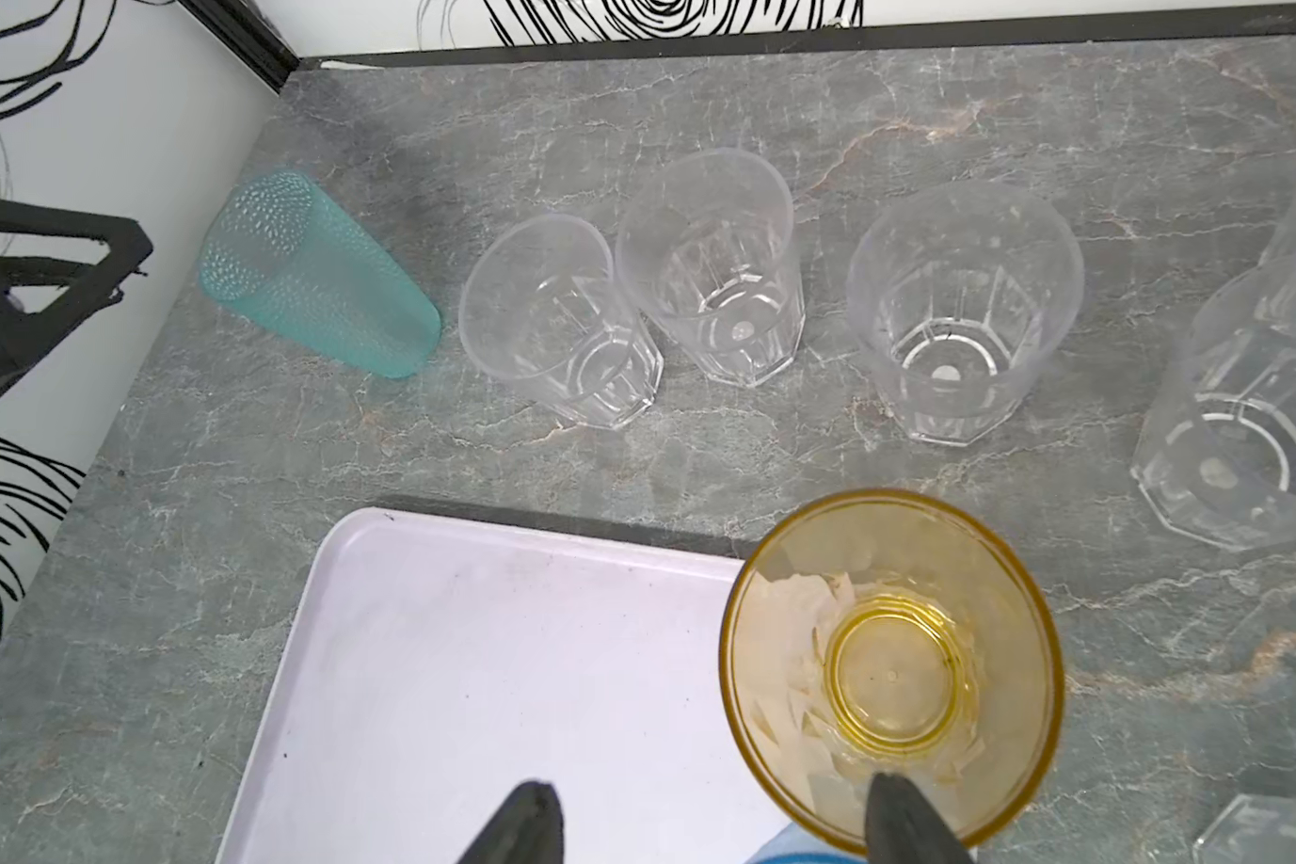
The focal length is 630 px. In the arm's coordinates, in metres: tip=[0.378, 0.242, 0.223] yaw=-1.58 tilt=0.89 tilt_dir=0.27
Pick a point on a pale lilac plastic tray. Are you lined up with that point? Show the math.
Pale lilac plastic tray: at (494, 657)
Where the gripper would land, going straight down: (796, 768)
Offset right in the image ≈ -0.188 m
Offset up in the image ≈ 0.039 m
Image right, in the arm's axes = (cos(yaw), sin(yaw)) = (cos(-1.58), sin(-1.58)) = (-0.009, -1.000)
Image up, in the arm's axes = (-sin(yaw), cos(yaw)) = (1.000, -0.009)
Move = offset right × image right + offset up × image up = -0.188 × (-0.009, -1.000) + 0.039 × (1.000, -0.009) = (0.041, 0.188) m
New position = tip + move = (0.378, 0.242) + (0.041, 0.188) = (0.419, 0.430) m
Distance to move = √(0.041² + 0.188²) = 0.192 m
Lined up (within 0.02 m)? 0.192 ≥ 0.02, so no
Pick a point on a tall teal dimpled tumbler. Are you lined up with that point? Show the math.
Tall teal dimpled tumbler: at (293, 265)
Where the gripper would land, going straight down: (796, 768)
Offset right in the image ≈ -0.259 m
Offset up in the image ≈ 0.219 m
Image right, in the arm's axes = (cos(yaw), sin(yaw)) = (cos(-1.58), sin(-1.58)) = (-0.009, -1.000)
Image up, in the arm's axes = (-sin(yaw), cos(yaw)) = (1.000, -0.009)
Move = offset right × image right + offset up × image up = -0.259 × (-0.009, -1.000) + 0.219 × (1.000, -0.009) = (0.221, 0.257) m
New position = tip + move = (0.378, 0.242) + (0.221, 0.257) = (0.599, 0.499) m
Distance to move = √(0.221² + 0.257²) = 0.339 m
Lined up (within 0.02 m)? 0.339 ≥ 0.02, so no
